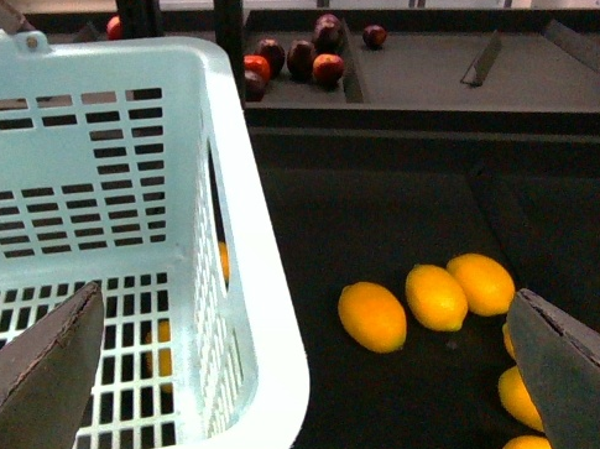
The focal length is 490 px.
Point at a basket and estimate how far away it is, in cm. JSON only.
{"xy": [37, 168], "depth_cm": 36.1}
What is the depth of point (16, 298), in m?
0.411
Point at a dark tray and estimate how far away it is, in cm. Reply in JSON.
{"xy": [431, 398], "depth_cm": 50.6}
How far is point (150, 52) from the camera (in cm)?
32.7
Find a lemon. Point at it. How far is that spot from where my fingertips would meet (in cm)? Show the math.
Where the fingertips would meet: at (303, 304), depth: about 10.0 cm
Lemon: at (433, 292), depth: about 56.7 cm
Forward = object depth - fingertip depth = 56.7 - 10.0 = 46.7 cm
Right of the fingertips: about 18.6 cm
Down from the fingertips: about 9.1 cm
Total distance = sqrt(forward^2 + right^2 + down^2) = sqrt(46.7^2 + 18.6^2 + 9.1^2) = 51.1 cm
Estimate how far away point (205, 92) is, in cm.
30.0
